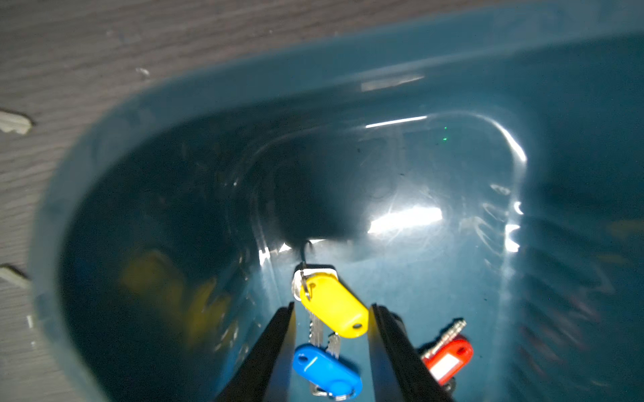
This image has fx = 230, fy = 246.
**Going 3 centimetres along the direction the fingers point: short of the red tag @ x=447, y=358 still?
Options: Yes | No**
No

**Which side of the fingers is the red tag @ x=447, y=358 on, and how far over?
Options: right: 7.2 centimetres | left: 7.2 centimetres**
right: 7.2 centimetres

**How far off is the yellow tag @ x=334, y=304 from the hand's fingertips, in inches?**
0.9 inches

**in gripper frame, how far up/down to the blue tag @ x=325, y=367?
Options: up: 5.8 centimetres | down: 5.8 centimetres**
down: 5.8 centimetres

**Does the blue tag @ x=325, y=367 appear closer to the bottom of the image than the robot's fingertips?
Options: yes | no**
yes

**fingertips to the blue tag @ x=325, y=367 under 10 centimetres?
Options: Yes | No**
Yes

